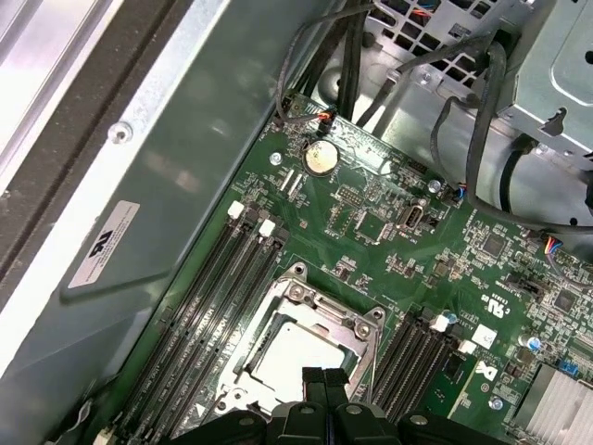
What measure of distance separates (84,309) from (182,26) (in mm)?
99

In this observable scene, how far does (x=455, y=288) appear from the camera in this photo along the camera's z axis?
9.03 inches

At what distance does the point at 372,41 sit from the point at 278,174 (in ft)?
0.373

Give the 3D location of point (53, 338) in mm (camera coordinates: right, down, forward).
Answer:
(-78, 36, 116)

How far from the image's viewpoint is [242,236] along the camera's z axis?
219mm

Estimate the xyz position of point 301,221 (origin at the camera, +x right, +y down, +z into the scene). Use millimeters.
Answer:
(3, -4, 226)

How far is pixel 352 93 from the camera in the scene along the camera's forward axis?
240mm

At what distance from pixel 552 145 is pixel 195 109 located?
0.151 meters

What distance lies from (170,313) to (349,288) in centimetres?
10.9

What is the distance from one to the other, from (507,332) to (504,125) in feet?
0.446

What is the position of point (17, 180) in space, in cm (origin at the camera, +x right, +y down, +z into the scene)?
(-5.7, -1.0, 7.4)

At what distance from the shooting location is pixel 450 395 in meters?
0.199

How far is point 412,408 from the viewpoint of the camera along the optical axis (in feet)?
0.726

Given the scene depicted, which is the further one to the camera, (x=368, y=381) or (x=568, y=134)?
(x=368, y=381)

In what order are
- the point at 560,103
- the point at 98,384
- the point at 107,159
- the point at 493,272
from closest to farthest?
the point at 107,159 < the point at 560,103 < the point at 98,384 < the point at 493,272

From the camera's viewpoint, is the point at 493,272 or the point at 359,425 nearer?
the point at 359,425

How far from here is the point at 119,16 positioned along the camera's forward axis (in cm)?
7.6

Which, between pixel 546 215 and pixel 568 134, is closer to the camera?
pixel 568 134

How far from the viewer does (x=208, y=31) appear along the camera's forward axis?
0.257 ft

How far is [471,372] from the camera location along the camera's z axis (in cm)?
19.4

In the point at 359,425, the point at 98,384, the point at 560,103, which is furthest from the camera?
the point at 98,384

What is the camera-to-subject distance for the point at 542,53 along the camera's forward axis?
151mm

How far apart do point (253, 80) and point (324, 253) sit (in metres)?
0.109
